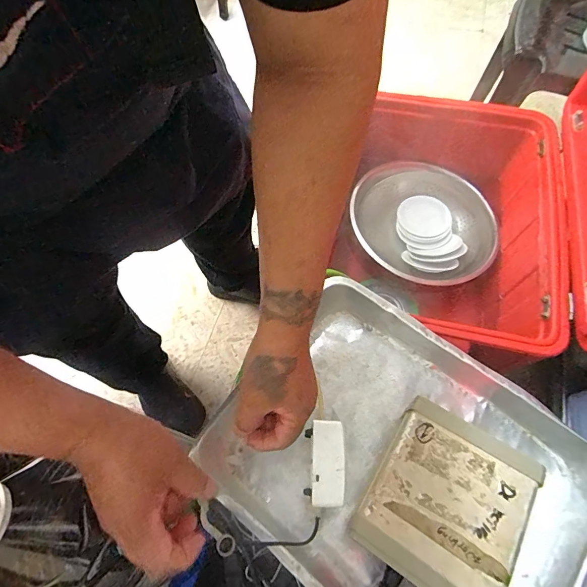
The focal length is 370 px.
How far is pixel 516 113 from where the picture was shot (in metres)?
0.823

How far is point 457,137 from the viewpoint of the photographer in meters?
0.931

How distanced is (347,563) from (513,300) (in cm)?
60.3

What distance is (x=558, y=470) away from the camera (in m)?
0.470

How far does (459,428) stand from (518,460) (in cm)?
6.5

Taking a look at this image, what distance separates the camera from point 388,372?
0.531 m

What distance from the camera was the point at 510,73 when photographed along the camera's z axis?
0.887 metres

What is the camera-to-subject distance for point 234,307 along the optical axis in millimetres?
1059

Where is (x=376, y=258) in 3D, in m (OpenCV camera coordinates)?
(0.190, -0.080, 0.847)

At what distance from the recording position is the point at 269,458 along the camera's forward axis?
48.9 centimetres

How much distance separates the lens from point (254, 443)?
367 mm

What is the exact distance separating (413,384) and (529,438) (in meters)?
0.160

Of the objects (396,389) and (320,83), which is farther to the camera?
(396,389)

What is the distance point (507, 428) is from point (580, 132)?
612 mm

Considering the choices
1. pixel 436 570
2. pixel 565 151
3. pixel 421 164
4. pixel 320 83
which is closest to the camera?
pixel 320 83

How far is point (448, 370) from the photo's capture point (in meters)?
0.513

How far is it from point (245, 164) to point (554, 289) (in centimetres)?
57.4

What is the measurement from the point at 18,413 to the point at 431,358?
0.467 m

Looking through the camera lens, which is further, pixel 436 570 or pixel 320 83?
pixel 436 570

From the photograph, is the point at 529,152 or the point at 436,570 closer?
the point at 436,570

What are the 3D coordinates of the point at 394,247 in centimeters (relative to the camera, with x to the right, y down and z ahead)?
(26.4, -12.0, 96.3)

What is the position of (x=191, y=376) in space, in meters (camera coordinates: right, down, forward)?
(-0.265, 0.217, 0.958)

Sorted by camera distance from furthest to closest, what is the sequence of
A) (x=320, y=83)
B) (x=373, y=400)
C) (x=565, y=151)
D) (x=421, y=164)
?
(x=421, y=164) > (x=565, y=151) > (x=373, y=400) > (x=320, y=83)
